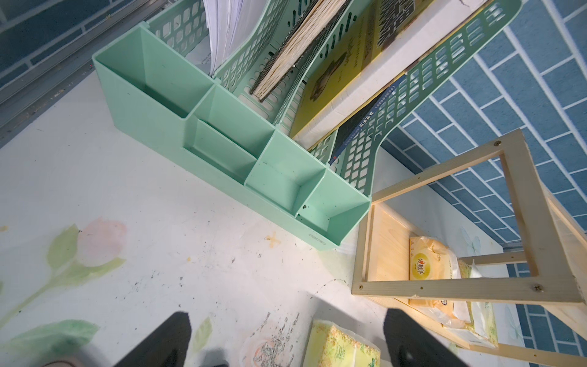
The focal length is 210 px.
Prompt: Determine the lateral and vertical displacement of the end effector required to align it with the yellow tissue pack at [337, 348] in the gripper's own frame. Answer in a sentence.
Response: It's 0.061 meters to the right and 0.177 meters down in the gripper's frame.

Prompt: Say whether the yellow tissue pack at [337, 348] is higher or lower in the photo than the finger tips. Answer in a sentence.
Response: In the photo, the yellow tissue pack at [337, 348] appears lower than the finger tips.

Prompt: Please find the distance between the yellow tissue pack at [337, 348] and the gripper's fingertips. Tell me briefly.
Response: It measures 0.204 meters.

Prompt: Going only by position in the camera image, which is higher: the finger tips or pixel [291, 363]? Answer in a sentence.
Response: In the camera image, the finger tips appear higher than pixel [291, 363].

